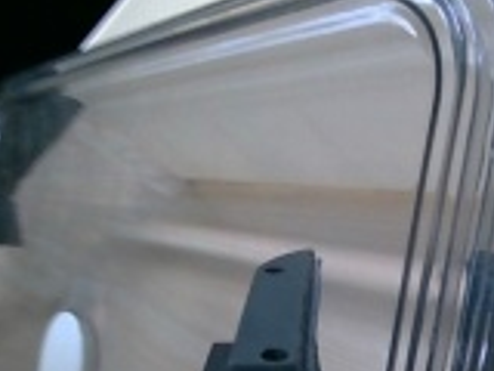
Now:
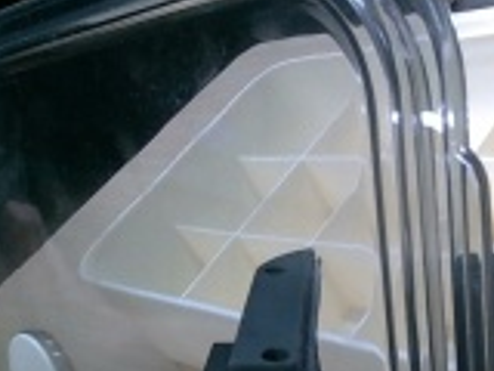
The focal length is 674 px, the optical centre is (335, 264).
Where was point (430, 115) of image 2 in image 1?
moved
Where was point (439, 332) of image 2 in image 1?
moved
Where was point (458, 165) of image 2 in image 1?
moved
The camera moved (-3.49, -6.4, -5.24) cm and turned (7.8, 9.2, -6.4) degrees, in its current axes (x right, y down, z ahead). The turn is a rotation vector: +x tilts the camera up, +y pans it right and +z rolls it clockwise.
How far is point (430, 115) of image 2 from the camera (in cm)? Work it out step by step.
In image 1: it moved, so can't triangulate
Estimated depth ≈ 9.2 cm
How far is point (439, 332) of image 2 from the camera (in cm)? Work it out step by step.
In image 1: it moved, so can't triangulate
Estimated depth ≈ 9.4 cm
